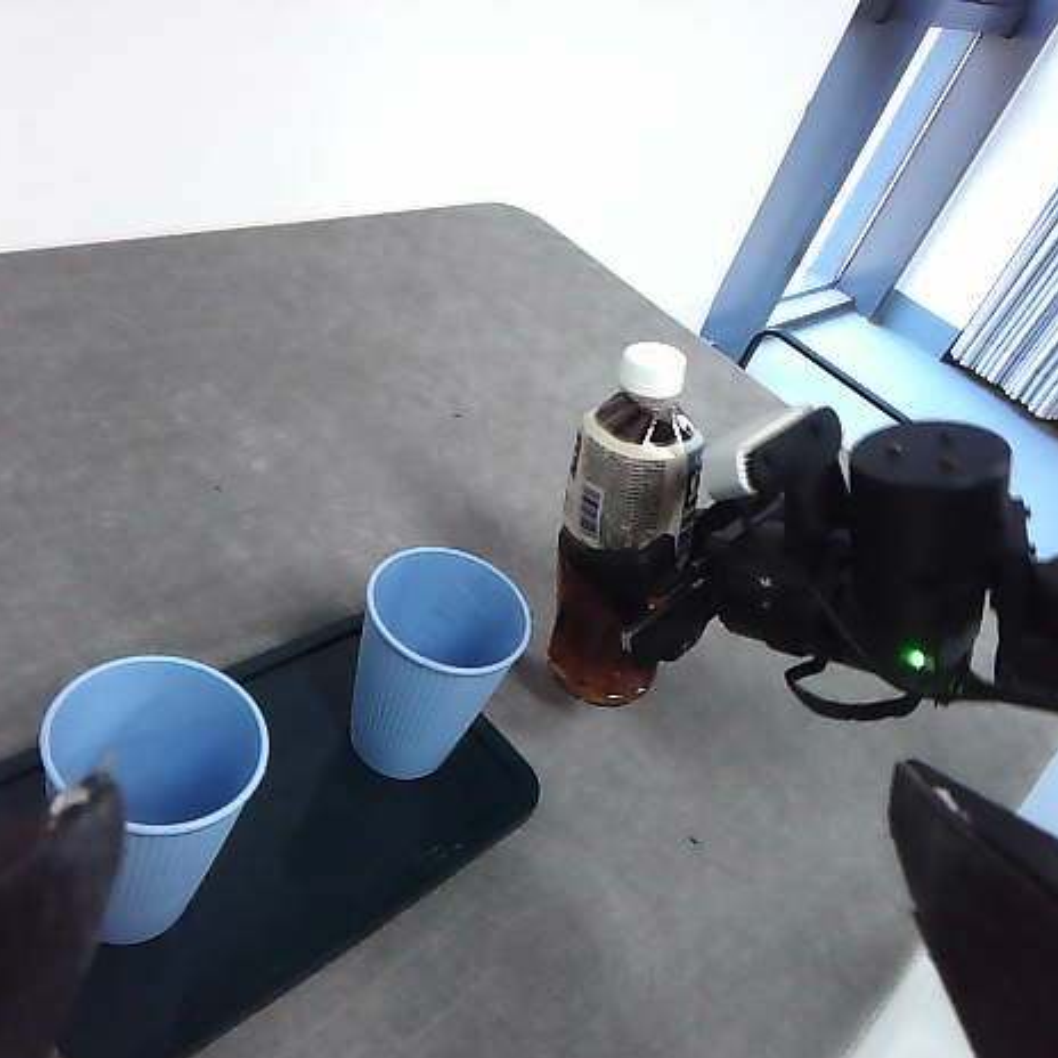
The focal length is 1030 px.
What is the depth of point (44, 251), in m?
0.818
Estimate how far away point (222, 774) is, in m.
0.443
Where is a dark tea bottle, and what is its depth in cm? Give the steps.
Position in the image: (632, 491)
Edge pixels: (565, 514), (689, 532)
Span in pixels = sqrt((689 - 565)^2 + (532 - 514)^2) = 125 px
Actual span: about 6.6 cm
Depth = focal length * actual span / span in pixels = 1030 * 6.6 / 125 = 54.4 cm
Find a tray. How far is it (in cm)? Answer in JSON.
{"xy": [338, 844], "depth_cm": 52.3}
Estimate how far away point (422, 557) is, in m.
0.537
